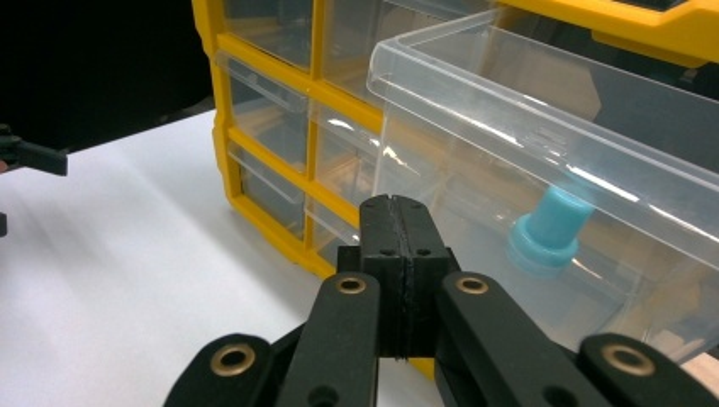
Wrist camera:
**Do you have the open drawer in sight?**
yes

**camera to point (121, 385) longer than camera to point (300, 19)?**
yes

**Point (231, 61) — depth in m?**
0.327 metres

